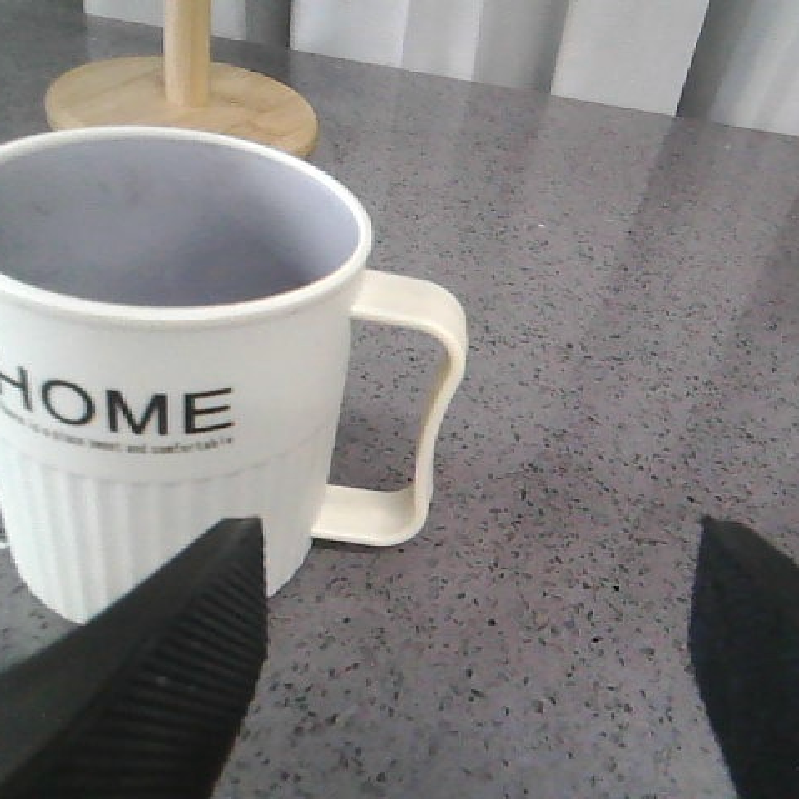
**Which way, and how far, should the hand shift sideways to be centered on the cup @ [160, 283] in m? No need to be exact.**
Left 0.09 m.

**to point at the wooden mug tree @ [182, 90] how must the gripper move in left right and up down
In m, please. No need to be exact.**
Left 0.15 m / up 0.06 m.

**Estimate how far from the lens the wooden mug tree @ [182, 90] is. In m, please. No need to be exact.**
0.42 m.

**Along the gripper's own up/down axis, how far is the cup @ [160, 283] from the gripper's pointing line in m? No need to be exact.**
Up 0.02 m.

